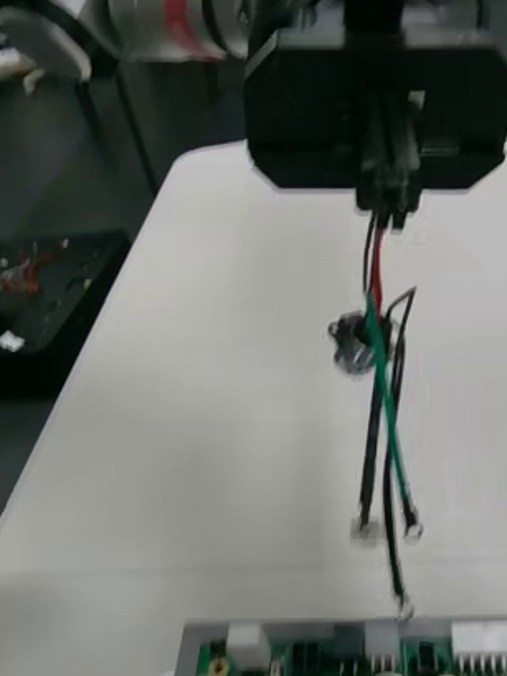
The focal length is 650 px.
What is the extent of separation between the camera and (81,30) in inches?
20.54

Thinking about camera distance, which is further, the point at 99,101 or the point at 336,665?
the point at 99,101

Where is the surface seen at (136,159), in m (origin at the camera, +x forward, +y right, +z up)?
(3.441, -0.590, 0.895)

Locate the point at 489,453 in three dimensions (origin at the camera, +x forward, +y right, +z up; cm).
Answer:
(51.9, 19.5, -9.5)

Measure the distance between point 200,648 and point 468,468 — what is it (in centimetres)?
30.4

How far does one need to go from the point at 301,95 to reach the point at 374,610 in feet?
1.073

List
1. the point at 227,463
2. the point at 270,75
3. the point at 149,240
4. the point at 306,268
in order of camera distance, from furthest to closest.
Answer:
1. the point at 149,240
2. the point at 306,268
3. the point at 227,463
4. the point at 270,75

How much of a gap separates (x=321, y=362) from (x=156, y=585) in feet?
0.922

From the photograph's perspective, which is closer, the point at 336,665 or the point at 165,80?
the point at 336,665

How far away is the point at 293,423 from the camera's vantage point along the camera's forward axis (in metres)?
0.596

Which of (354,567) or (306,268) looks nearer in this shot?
(354,567)

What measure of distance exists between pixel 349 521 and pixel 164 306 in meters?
0.413

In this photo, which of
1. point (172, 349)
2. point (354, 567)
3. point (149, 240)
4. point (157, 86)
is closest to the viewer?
point (354, 567)

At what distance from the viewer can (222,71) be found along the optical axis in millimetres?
4414

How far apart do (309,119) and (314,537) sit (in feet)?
1.037

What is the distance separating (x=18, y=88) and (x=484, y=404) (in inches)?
201.58

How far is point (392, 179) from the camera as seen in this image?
0.786 feet

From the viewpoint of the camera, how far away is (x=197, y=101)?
4.022m

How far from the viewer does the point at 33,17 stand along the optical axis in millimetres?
517

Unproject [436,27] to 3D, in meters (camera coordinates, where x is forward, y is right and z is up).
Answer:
(0.287, 0.079, 0.132)

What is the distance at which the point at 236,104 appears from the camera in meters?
3.847

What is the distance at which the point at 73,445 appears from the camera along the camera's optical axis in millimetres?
637

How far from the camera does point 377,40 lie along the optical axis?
278mm
